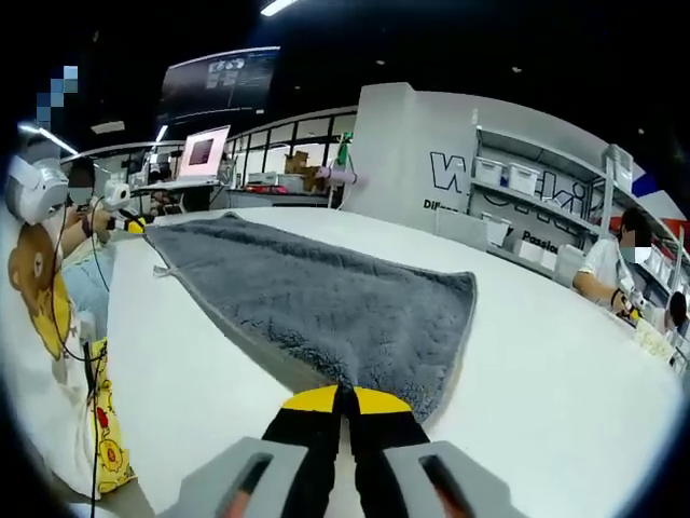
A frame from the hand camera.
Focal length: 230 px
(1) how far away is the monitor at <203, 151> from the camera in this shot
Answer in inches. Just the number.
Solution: 28.4
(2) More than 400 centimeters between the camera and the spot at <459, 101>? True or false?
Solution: False.
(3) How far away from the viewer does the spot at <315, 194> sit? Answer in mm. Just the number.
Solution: 2769
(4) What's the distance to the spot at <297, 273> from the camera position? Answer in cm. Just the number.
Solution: 30.6
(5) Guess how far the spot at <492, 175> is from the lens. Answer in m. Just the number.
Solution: 1.605
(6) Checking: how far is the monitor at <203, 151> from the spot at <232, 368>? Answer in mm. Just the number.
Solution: 991
